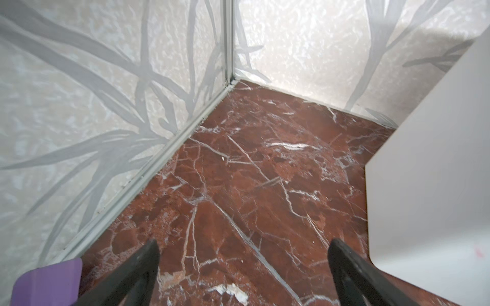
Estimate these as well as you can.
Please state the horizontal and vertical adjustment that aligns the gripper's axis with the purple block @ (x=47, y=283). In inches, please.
9.4 left, 5.5 down
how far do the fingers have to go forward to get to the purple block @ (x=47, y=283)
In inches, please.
2.4
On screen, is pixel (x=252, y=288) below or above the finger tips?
below
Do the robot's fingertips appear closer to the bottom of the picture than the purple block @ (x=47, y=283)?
no
